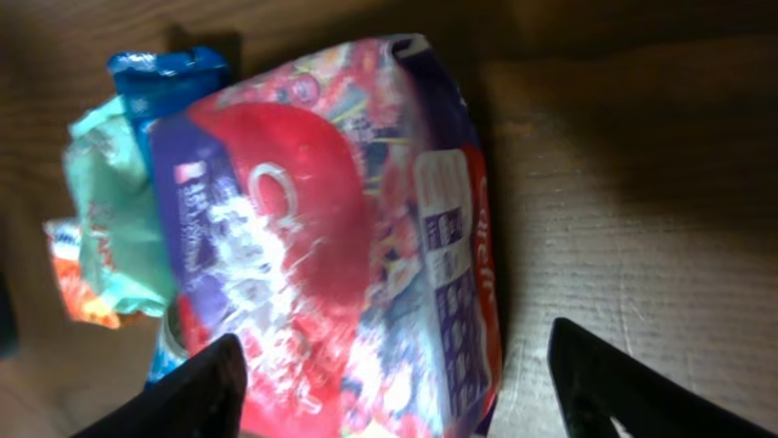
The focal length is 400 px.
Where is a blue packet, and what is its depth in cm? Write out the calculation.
Location: (163, 80)
Edges: (126, 117), (228, 79)
Apparent size = √((228 - 126)² + (117 - 79)²) = 109 px
True size ≈ 5.2 cm
Distance = focal length · true size / apparent size = 400 · 5.2 / 109 = 19.1 cm
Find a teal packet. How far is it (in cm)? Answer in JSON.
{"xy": [123, 257], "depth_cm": 19.9}
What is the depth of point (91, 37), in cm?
24.5
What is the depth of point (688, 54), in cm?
10.8
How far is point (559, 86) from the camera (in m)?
0.125
